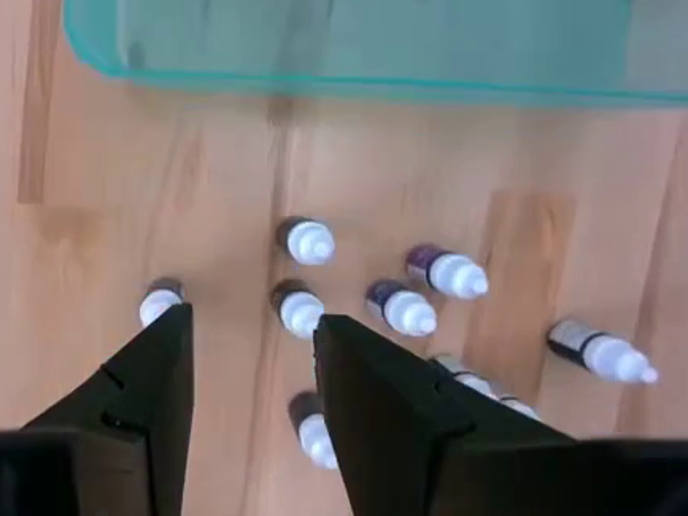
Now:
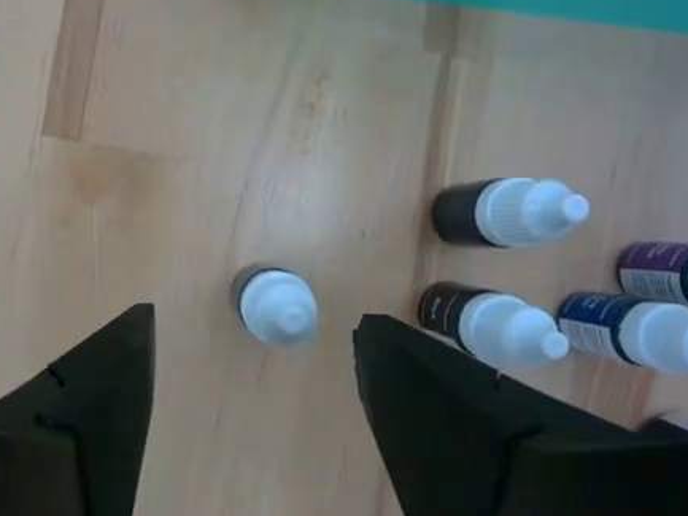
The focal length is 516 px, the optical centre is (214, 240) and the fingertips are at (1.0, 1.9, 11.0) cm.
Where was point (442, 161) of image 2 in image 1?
[284, 198]
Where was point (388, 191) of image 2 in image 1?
[248, 221]
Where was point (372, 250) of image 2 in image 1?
[239, 262]
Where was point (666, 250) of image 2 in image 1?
[425, 254]
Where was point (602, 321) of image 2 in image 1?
[379, 302]
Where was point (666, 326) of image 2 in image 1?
[400, 308]
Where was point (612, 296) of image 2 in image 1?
[394, 283]
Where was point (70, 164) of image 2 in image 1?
[38, 219]
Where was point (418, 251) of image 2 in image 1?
[269, 261]
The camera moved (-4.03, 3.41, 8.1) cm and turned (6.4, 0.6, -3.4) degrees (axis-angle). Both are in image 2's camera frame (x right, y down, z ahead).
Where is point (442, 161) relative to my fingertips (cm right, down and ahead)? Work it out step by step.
Same point in image 1: (284, 198)
Lens distortion: small
Without the rotation = (284, 198) rotated by (-6.4, -0.6, 3.4) degrees = (279, 260)
Parallax in x = 279 − 442 = -163 px
Pixels from centre = 279 − 214 = 65 px
Depth = (focal length × move right − pixels from centre × move ahead) ÷ parallax = (516 × (-4.03) − 65 × 8.1) ÷ (-163) = (-2079.48 − 526.5) ÷ (-163) = -2605.98 ÷ (-163) = 16.0 cm
Right of the camera = (x − centre x) × depth ÷ focal length = (442 − 214) × 16.0 ÷ 516 = 7.1 cm
Down from the camera = (y − centre y) × depth ÷ focal length = (161 − 240) × 16.0 ÷ 516 = -2.4 cm
Offset = (right, down, depth) − fingertips = (7.1, -2.4, 16.0) − (1.0, 1.9, 11.0) = (6.1, -4.3, 5.0) cm
If I closed now, would that point be between the fingertips? no
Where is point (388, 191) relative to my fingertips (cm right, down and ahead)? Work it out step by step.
Same point in image 1: (248, 221)
Lens distortion: small
Without the rotation = (248, 221) rotated by (-6.4, -0.6, 3.4) degrees = (242, 281)
Parallax in x = 242 − 388 = -146 px
Pixels from centre = 242 − 214 = 28 px
Depth = (focal length × move right − pixels from centre × move ahead) ÷ parallax = (516 × (-4.03) − 28 × 8.1) ÷ (-146) = (-2079.48 − 226.8) ÷ (-146) = -2306.28 ÷ (-146) = 15.8 cm
Right of the camera = (x − centre x) × depth ÷ focal length = (388 − 214) × 15.8 ÷ 516 = 5.3 cm
Down from the camera = (y − centre y) × depth ÷ focal length = (191 − 240) × 15.8 ÷ 516 = -1.5 cm
Offset = (right, down, depth) − fingertips = (5.3, -1.5, 15.8) − (1.0, 1.9, 11.0) = (4.3, -3.4, 4.8) cm
If I closed now, would that point be between the fingertips? no
